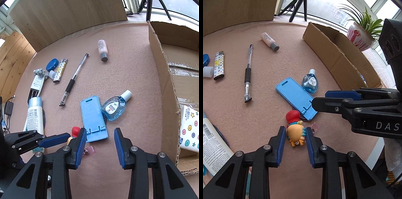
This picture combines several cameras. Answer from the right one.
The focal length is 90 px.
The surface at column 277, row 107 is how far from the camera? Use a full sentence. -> The camera sees the surface at column 277, row 107 at a depth of 14 cm.
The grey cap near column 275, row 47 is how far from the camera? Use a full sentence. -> The camera sees the grey cap near column 275, row 47 at a depth of 18 cm.
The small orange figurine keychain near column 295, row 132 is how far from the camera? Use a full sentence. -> The camera sees the small orange figurine keychain near column 295, row 132 at a depth of 11 cm.
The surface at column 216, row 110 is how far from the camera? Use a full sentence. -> The camera sees the surface at column 216, row 110 at a depth of 10 cm.
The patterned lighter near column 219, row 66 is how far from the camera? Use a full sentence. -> The camera sees the patterned lighter near column 219, row 66 at a depth of 12 cm.
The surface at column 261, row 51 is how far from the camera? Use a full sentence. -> The camera sees the surface at column 261, row 51 at a depth of 18 cm.
